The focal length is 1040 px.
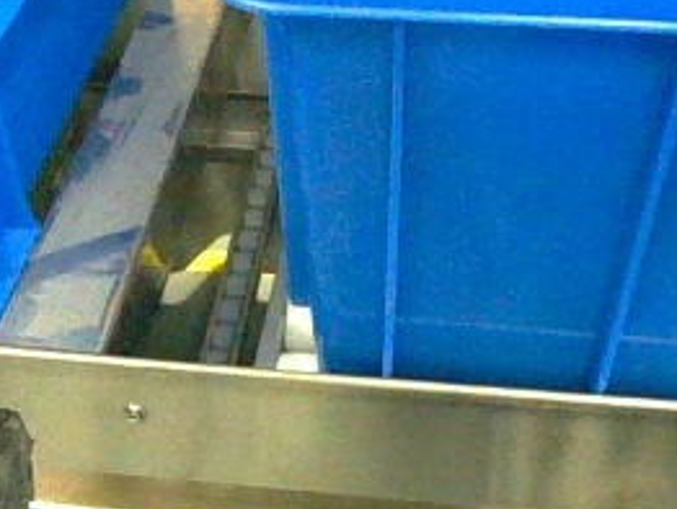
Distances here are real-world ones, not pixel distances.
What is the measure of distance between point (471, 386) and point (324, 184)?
0.075m

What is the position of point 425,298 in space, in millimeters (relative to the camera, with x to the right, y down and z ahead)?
(25, 13, 302)

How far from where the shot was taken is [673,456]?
0.303 meters

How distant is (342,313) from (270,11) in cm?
11.3

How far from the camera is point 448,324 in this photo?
0.309 m

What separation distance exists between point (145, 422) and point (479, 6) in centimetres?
16.9

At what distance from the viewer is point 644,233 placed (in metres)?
0.266

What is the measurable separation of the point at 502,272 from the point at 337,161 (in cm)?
6.0

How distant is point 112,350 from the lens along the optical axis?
0.354 m

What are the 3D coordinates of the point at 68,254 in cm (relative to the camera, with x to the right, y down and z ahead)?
(-9.7, 0.0, 37.0)

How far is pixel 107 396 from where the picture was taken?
309 mm

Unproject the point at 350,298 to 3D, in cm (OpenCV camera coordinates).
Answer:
(0.3, 1.3, 30.5)

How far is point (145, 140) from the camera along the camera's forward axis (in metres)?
0.418

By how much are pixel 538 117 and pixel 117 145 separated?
0.712 feet

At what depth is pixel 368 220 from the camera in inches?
11.03

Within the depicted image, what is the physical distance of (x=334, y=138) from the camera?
260 millimetres

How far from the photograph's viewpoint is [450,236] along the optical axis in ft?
0.925

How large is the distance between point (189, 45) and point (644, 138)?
0.276 m
